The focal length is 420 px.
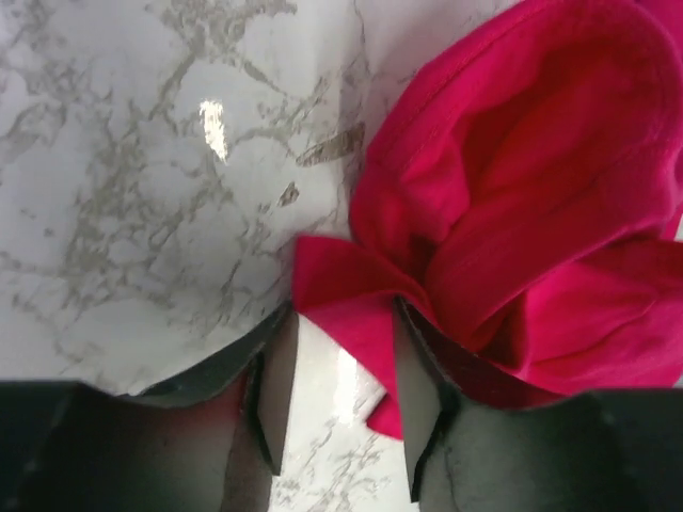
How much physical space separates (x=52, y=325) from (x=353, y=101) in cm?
10.6

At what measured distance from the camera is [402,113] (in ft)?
0.387

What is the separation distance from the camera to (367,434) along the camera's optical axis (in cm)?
21.5

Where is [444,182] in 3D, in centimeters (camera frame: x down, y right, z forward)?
(-2.3, 2.9, 12.7)

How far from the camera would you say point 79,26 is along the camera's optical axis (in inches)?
3.44

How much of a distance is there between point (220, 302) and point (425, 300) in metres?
0.066

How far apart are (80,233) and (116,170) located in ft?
0.060

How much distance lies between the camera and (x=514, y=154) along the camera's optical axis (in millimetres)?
126

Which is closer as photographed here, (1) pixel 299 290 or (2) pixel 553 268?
(2) pixel 553 268

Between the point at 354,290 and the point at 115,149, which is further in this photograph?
the point at 354,290

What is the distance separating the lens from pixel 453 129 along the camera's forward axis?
0.122 metres

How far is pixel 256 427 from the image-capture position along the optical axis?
0.081m

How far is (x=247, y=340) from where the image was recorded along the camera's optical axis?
104mm

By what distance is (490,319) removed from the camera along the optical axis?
13.2cm

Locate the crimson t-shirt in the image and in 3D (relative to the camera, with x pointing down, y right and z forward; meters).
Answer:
(534, 192), at (-0.019, 0.056, 0.124)

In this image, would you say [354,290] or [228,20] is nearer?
[228,20]

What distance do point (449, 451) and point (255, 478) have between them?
4.0cm

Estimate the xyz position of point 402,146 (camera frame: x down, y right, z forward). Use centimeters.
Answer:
(-3.2, 1.6, 12.0)
